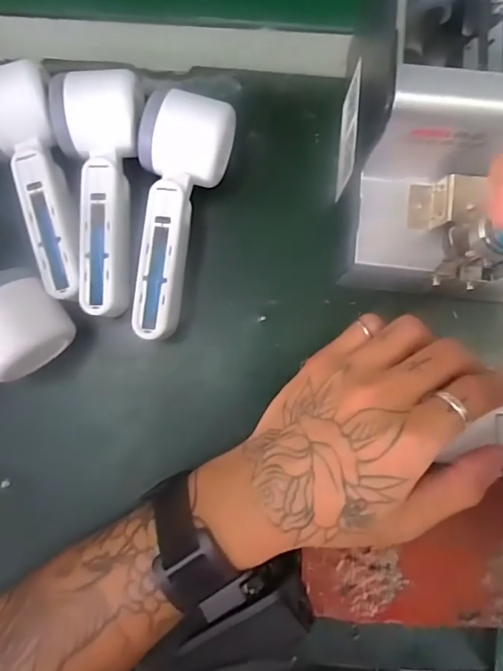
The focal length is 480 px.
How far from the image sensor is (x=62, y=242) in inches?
11.92

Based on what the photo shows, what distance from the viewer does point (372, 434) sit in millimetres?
235

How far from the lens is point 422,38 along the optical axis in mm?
279

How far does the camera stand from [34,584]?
0.274m

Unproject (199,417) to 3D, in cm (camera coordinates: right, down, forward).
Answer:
(-3.7, 5.7, 34.6)

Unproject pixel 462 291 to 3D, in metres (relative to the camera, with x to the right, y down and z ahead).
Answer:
(0.124, -0.026, 0.279)

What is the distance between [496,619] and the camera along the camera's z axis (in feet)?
0.937

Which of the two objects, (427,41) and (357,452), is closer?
(357,452)

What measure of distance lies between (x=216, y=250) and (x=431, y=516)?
21.5 cm

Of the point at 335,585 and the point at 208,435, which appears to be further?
the point at 208,435

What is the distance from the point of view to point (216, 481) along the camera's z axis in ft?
0.889

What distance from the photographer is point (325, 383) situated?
10.29 inches

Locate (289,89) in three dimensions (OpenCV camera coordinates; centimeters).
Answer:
(2.9, -18.8, 34.6)

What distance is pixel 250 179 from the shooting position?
0.349 meters

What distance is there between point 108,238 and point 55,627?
0.697ft

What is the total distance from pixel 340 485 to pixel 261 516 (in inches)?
1.75

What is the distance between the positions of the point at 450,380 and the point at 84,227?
0.235m

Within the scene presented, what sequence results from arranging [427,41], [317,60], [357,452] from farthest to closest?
[317,60] > [427,41] > [357,452]

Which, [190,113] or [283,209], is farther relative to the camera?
[283,209]

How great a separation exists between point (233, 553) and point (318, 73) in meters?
0.324

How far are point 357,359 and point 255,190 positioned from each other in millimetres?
161

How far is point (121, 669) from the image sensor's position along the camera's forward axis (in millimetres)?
271

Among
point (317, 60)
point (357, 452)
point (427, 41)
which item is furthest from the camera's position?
point (317, 60)
